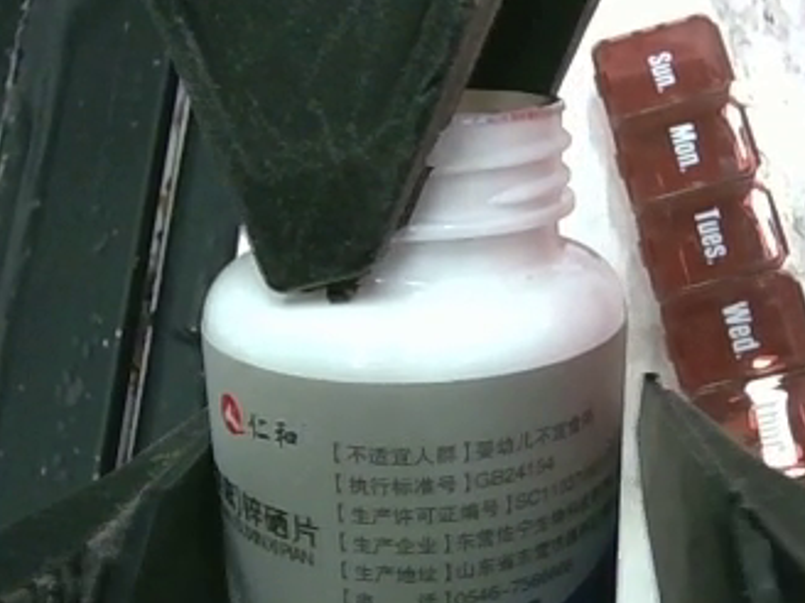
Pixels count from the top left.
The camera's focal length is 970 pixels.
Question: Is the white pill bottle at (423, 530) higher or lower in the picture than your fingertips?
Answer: In the picture, the white pill bottle at (423, 530) appears lower than the fingertips.

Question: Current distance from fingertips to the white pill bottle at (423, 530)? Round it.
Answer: The gap is 5 centimeters.

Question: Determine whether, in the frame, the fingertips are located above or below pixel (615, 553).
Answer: In the frame, the fingertips are above pixel (615, 553).

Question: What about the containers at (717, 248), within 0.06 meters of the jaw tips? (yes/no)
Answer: no

